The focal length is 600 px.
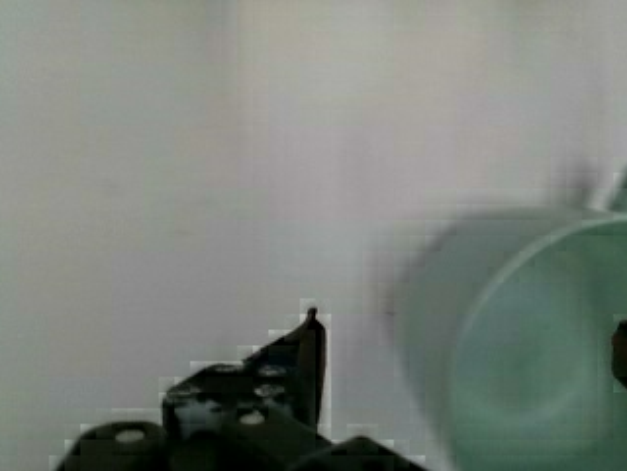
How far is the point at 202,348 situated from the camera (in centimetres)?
24.3

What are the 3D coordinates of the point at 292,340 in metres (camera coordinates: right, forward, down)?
(-0.005, 0.140, 0.024)

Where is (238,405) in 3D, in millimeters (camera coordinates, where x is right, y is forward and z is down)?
(-13, 110, 30)

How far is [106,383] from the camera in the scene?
9.69 inches

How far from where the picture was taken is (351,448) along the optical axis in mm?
86

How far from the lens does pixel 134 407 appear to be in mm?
246

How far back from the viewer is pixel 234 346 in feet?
0.794

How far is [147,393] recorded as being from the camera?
0.803 feet

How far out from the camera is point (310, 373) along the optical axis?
125 mm

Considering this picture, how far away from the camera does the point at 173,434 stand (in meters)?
0.109

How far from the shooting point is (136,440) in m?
0.096

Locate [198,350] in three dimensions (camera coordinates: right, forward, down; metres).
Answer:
(-0.045, 0.243, 0.045)
